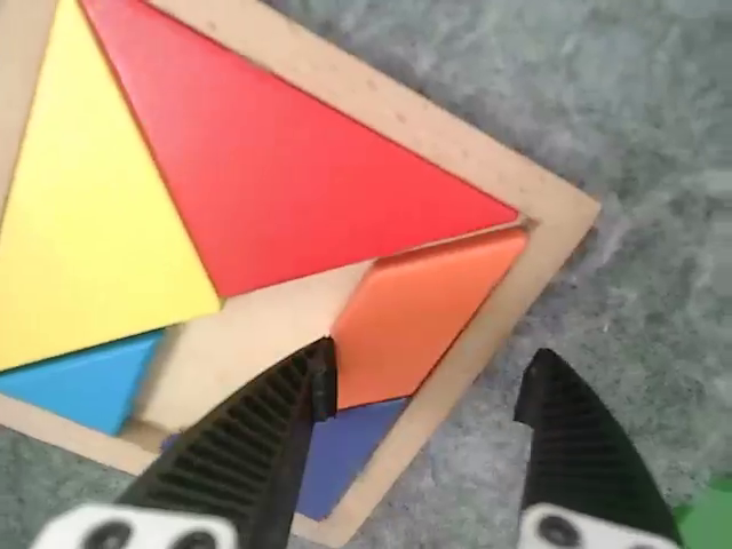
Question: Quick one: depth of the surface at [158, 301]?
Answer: about 122 mm

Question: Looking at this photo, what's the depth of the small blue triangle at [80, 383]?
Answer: about 132 mm

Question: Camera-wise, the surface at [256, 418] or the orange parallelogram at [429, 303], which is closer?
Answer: the surface at [256, 418]

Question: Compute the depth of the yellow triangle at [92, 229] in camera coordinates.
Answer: about 115 mm

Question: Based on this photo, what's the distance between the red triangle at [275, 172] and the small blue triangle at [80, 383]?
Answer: about 76 mm

